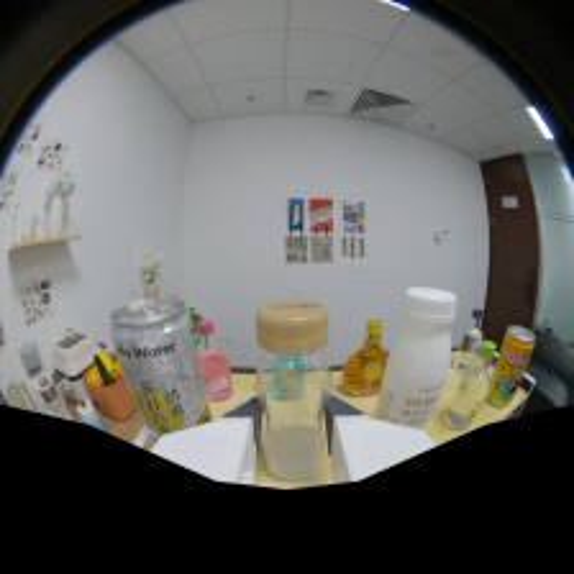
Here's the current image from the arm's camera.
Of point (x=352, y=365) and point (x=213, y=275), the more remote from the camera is point (x=213, y=275).
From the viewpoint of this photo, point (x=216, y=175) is 1.77m away.
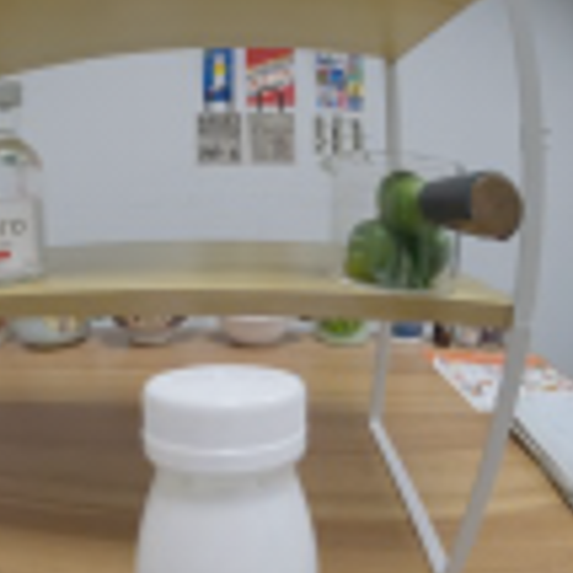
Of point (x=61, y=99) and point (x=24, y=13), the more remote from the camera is point (x=61, y=99).
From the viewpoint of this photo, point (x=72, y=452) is 0.33m away.
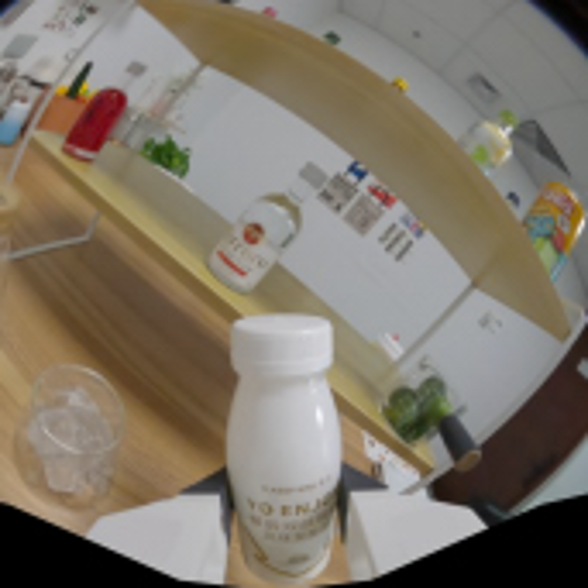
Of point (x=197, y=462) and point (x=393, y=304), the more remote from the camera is point (x=393, y=304).
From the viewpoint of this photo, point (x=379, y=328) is 2.10m away.
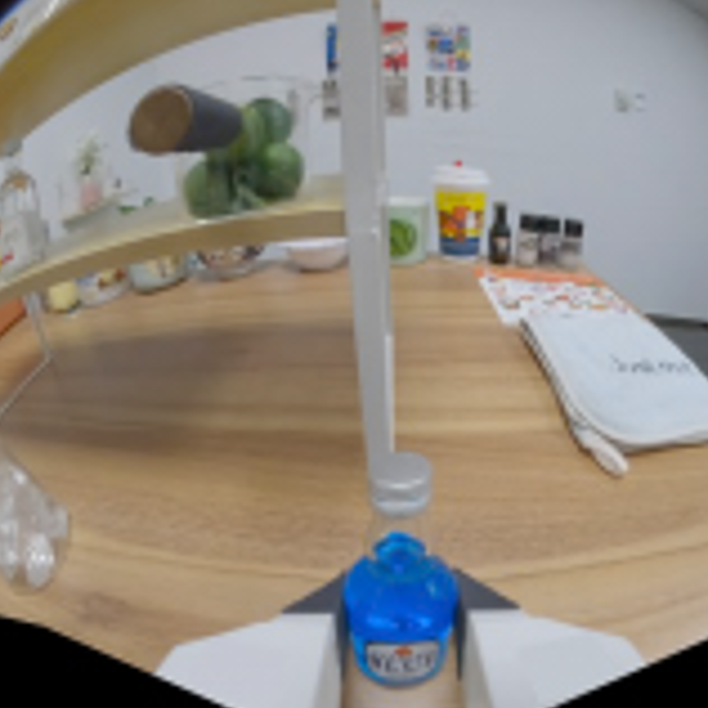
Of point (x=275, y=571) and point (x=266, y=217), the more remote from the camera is point (x=275, y=571).
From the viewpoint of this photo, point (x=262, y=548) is 0.19m away.
